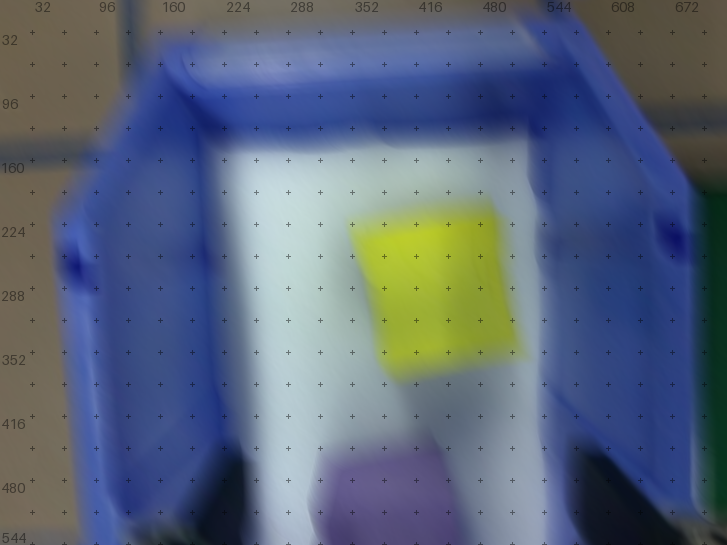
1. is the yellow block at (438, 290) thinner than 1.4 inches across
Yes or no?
No.
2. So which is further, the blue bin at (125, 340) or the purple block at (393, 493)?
The purple block.
